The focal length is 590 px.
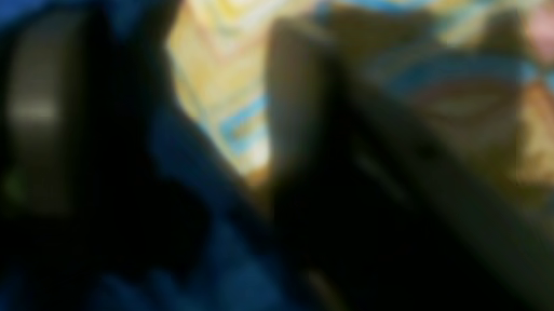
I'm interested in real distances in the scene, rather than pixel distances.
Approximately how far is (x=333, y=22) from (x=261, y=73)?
0.055 ft

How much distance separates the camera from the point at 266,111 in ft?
0.347

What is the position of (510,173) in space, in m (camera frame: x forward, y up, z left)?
(0.123, -0.003, -0.043)

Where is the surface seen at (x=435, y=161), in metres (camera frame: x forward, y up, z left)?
(0.082, 0.000, -0.020)

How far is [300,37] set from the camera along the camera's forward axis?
10.5 cm

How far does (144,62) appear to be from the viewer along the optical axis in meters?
0.098

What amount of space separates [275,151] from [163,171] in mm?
20

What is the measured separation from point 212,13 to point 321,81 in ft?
0.078

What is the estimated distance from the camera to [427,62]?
11.5 centimetres

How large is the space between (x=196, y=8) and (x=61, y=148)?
0.036 metres

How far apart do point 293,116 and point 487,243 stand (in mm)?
39

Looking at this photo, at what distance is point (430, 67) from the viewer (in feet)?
0.379

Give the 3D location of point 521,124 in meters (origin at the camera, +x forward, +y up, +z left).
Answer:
(0.120, 0.006, -0.045)

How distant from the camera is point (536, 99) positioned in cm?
11.9

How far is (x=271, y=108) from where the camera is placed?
0.348 ft

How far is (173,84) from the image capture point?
10.1cm

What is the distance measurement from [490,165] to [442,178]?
47mm

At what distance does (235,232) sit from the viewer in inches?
4.17
